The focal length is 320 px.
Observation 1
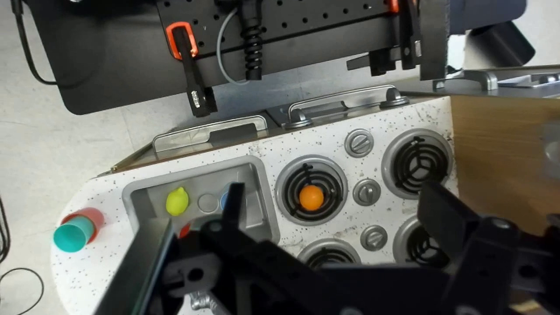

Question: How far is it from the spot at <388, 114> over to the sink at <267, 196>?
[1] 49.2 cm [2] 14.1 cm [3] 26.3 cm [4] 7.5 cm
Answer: [3]

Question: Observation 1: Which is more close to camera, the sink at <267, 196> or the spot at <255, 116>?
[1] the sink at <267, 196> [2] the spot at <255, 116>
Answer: [1]

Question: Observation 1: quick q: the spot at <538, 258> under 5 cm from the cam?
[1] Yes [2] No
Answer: [2]

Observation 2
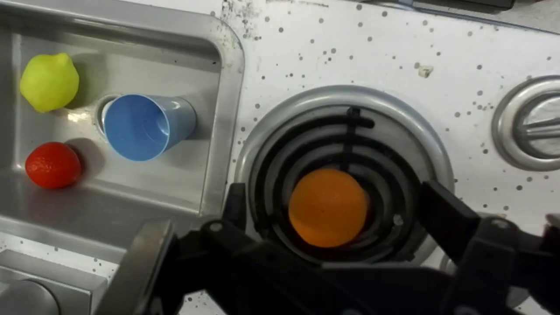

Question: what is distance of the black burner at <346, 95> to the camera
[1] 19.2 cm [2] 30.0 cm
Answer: [1]

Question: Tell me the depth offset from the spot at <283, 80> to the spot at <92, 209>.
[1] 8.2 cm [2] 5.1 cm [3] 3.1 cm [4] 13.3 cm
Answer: [1]

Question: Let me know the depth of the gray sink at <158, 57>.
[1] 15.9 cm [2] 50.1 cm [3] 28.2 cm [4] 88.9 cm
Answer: [3]

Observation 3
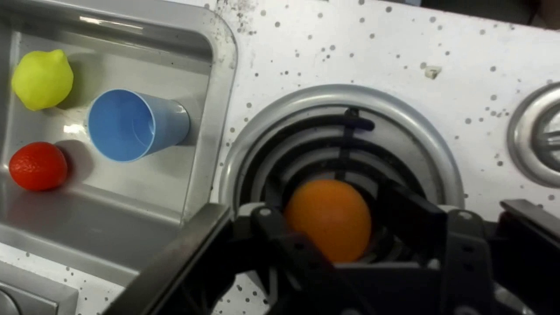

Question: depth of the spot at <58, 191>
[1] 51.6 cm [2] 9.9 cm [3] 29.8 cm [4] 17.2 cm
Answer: [3]

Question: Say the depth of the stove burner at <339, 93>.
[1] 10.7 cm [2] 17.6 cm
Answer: [2]

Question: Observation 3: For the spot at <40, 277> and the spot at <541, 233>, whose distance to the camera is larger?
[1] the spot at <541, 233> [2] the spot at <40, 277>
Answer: [2]

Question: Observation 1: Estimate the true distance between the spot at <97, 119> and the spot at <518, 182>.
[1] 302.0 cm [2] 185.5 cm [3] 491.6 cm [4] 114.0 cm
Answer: [4]

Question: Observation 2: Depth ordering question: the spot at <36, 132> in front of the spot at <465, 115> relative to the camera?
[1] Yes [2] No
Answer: [2]

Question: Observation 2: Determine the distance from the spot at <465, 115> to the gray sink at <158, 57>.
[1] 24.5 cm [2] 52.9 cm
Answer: [1]

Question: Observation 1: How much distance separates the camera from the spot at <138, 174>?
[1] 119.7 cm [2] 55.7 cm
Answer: [2]

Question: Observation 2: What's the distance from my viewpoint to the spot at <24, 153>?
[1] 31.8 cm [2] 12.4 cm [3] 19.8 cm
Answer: [1]

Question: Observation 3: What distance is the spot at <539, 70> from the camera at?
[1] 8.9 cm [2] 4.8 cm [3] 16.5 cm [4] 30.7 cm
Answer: [3]

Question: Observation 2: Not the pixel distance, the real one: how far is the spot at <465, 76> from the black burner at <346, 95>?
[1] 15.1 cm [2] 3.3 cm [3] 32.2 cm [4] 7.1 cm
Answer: [4]

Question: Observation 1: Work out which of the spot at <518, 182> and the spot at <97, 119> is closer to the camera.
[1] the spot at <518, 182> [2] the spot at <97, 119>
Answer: [1]

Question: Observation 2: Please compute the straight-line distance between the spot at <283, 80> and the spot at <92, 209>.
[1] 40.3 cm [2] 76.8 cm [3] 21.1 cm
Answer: [3]

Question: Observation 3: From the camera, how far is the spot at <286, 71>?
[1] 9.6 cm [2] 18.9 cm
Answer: [2]

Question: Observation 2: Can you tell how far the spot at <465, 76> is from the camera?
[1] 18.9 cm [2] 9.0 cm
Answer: [1]

